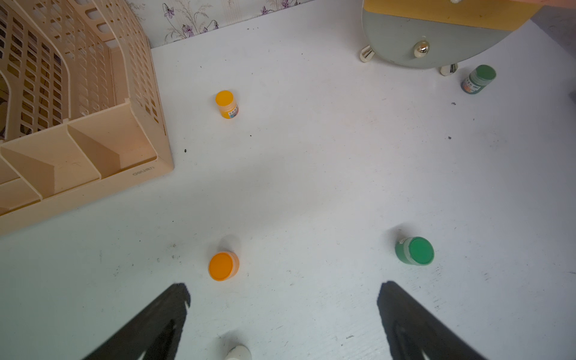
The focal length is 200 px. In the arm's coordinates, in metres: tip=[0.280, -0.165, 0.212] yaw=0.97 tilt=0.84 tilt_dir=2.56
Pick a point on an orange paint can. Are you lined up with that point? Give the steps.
Orange paint can: pixel (222, 266)
Spot straight below the gripper: (286, 272)
Gap right in the picture ≈ -0.081 m
Gap up in the picture ≈ 0.007 m
Picture right, in the arm's axes = (cos(yaw), sin(yaw)) = (cos(0.97), sin(0.97)) = (0.565, 0.825)
Picture up, in the arm's axes = (-sin(yaw), cos(yaw)) = (-0.825, 0.565)
Move = gap right × picture right + gap up × picture up = -0.081 × (0.565, 0.825) + 0.007 × (-0.825, 0.565) = (-0.052, -0.063) m
Target = tip + move = (0.280, -0.165) + (-0.052, -0.063) = (0.228, -0.228) m
Distance to move = √((-0.052)² + (-0.063)²) = 0.082 m
Lined up (within 0.02 m)? 0.082 ≥ 0.02, so no
